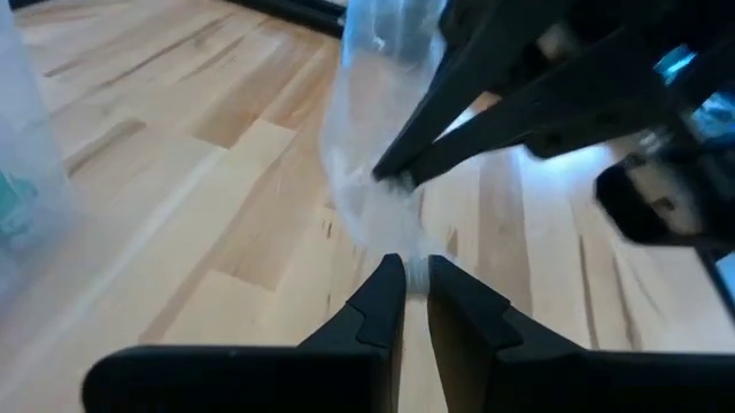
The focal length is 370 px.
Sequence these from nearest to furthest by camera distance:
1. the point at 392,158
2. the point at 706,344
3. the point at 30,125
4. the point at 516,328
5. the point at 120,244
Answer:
the point at 516,328, the point at 392,158, the point at 30,125, the point at 120,244, the point at 706,344

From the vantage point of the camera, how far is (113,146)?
0.932 feet

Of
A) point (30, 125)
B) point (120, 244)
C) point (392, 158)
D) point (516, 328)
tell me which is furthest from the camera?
point (120, 244)

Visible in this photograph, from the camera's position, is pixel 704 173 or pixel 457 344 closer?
pixel 457 344

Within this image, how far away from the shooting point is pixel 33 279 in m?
0.204

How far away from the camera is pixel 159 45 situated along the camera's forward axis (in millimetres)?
397

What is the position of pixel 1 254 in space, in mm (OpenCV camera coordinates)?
(-188, 22, 188)

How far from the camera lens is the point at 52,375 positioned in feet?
0.584

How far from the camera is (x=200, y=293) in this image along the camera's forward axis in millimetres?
223

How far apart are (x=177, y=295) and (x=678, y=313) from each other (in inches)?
15.12

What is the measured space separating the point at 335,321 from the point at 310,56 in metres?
0.453

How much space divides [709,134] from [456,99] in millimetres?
82

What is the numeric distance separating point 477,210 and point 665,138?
214 mm

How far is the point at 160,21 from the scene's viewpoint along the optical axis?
43.2cm

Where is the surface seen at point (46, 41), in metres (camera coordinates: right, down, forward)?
(-0.311, -0.162, 0.353)

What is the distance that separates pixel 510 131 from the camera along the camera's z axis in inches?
4.64

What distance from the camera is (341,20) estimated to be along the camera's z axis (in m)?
0.512

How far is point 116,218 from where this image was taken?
9.56 inches

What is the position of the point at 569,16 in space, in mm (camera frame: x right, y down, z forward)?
(62, -61, 115)

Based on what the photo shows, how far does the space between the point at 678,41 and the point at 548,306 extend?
21.7 centimetres

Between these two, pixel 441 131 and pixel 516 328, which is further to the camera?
pixel 441 131

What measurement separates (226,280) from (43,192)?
116mm

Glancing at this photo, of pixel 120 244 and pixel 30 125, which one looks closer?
pixel 30 125
